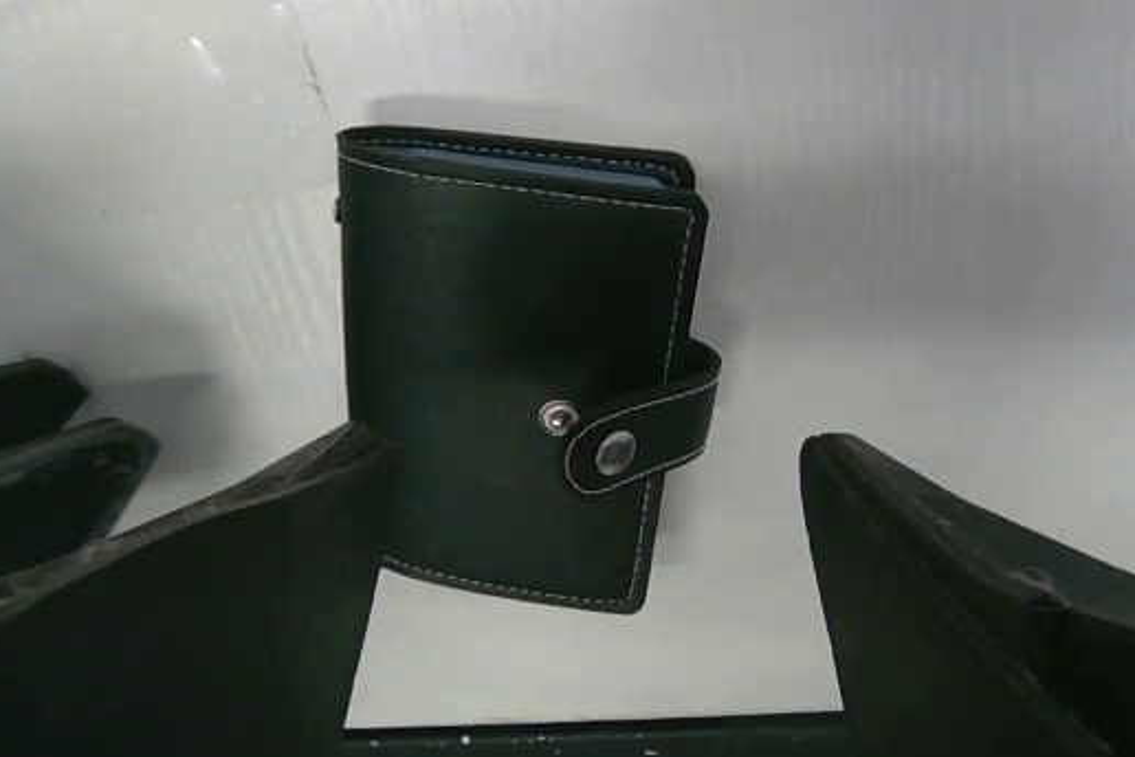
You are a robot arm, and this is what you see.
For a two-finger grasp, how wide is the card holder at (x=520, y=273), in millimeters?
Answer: approx. 83 millimeters
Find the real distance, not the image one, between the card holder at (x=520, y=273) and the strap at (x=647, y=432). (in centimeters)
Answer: approx. 4.2 centimeters
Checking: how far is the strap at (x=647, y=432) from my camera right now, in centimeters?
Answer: approx. 18.1 centimeters
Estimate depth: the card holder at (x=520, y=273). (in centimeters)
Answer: approx. 17.7 centimeters
